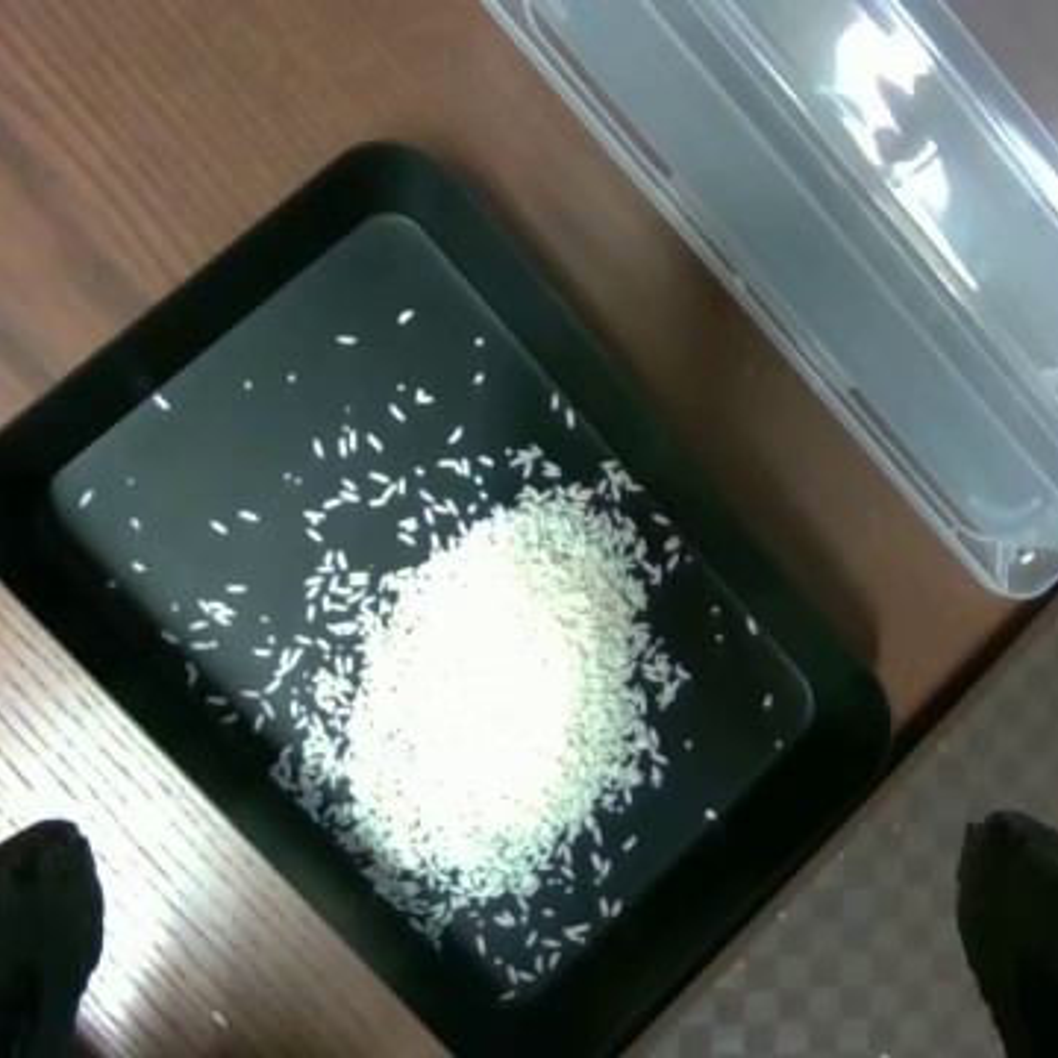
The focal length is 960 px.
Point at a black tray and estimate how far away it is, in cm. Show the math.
Position in the image: (166, 442)
Endpoints: (159, 305), (743, 921)
Size in pixels = sqrt((743 - 159)**2 + (921 - 305)**2) = 849 px
Actual size ~ 29.1 cm
Distance from the camera = focal length * actual size / size in pixels = 960 * 29.1 / 849 = 32.9 cm
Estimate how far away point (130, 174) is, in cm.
32.8
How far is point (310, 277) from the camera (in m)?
0.33
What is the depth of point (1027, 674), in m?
0.37
